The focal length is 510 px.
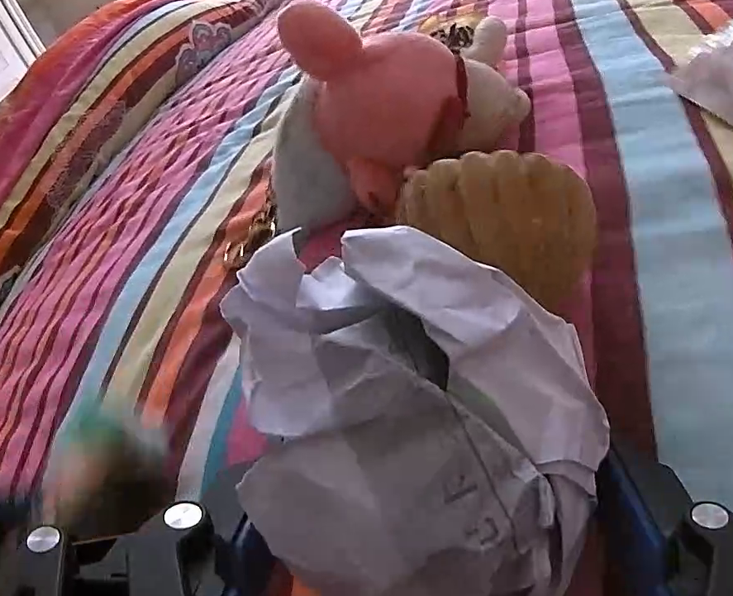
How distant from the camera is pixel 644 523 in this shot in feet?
0.227

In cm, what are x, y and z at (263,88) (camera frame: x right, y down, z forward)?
(-10.8, -20.7, 47.1)

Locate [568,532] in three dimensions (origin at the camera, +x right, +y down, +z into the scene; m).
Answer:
(0.035, 0.043, 0.079)

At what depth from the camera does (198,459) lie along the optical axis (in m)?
0.184

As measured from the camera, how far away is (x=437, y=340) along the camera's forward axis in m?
0.087

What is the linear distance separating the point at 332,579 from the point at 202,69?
2.645 ft

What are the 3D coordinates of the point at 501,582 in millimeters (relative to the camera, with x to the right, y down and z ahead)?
(21, 49, 75)

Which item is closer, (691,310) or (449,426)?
(449,426)

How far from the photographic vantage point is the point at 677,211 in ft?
0.505

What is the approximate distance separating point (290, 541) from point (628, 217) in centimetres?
15.2

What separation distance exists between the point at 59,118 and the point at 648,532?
2.378 feet

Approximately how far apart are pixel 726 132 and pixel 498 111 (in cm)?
10.4

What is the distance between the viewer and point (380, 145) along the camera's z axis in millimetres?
204

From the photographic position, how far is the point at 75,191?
1.818ft

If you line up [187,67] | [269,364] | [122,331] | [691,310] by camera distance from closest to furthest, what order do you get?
[269,364]
[691,310]
[122,331]
[187,67]

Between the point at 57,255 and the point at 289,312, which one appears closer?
the point at 289,312

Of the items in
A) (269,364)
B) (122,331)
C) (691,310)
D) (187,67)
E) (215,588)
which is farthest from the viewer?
(187,67)

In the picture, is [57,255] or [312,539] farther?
[57,255]

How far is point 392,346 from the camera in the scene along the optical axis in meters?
0.090

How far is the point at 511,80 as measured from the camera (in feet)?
0.863

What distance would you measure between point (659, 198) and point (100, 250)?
400 millimetres

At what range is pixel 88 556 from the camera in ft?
0.247

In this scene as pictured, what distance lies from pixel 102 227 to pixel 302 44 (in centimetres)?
31.8
